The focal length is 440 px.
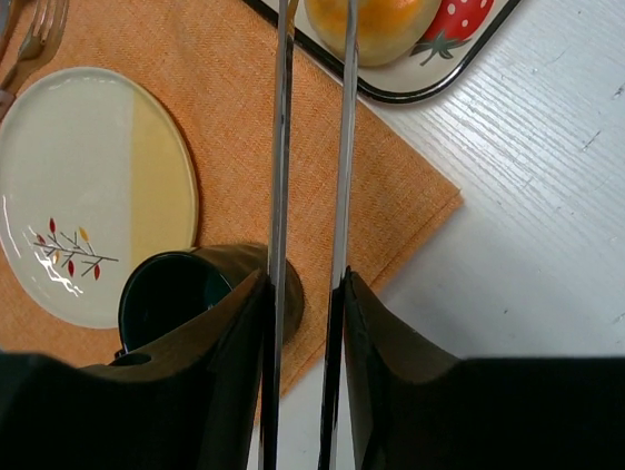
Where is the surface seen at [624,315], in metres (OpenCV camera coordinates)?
(0.185, 0.048, 0.251)

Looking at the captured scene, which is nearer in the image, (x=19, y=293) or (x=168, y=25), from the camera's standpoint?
(x=168, y=25)

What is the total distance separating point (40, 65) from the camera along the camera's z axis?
1.195 ft

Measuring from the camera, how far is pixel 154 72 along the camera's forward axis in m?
0.329

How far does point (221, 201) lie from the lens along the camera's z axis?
1.055 feet

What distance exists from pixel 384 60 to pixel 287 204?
0.110 m

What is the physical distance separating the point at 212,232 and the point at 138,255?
68 millimetres

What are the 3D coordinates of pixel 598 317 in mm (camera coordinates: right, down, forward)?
(173, 50, 255)

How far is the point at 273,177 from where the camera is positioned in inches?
11.77

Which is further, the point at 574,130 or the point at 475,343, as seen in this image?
the point at 475,343

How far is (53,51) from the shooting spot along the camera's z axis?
14.11 inches

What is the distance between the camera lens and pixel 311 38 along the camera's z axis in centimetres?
28.0

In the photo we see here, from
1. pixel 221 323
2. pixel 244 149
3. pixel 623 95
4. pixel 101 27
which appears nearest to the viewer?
pixel 221 323

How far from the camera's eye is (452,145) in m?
0.272

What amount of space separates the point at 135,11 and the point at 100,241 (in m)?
0.180

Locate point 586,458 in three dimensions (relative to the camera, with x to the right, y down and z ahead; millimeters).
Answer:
(19, 16, 30)

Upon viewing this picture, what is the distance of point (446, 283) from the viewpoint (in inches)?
11.14

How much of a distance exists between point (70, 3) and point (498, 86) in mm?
333

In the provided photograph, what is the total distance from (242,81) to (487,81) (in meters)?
0.159

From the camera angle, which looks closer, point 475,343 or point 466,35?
point 466,35

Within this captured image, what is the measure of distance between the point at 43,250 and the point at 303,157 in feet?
0.827

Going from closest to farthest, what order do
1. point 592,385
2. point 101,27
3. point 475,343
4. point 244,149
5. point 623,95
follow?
point 592,385, point 623,95, point 475,343, point 244,149, point 101,27

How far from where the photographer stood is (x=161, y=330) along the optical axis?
28.0cm
